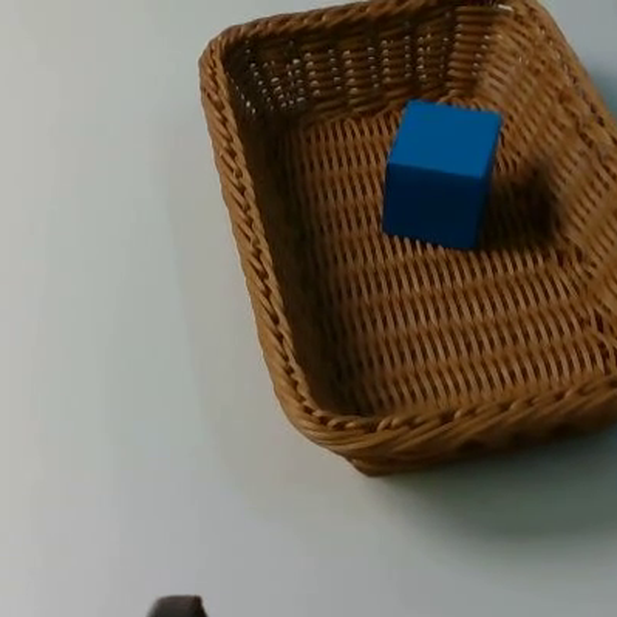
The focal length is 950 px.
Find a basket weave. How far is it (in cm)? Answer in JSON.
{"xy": [418, 354], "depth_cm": 46.7}
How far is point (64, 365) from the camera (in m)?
0.492
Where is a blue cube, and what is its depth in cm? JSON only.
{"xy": [441, 158], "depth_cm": 47.0}
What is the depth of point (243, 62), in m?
0.545
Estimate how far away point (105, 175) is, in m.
0.574
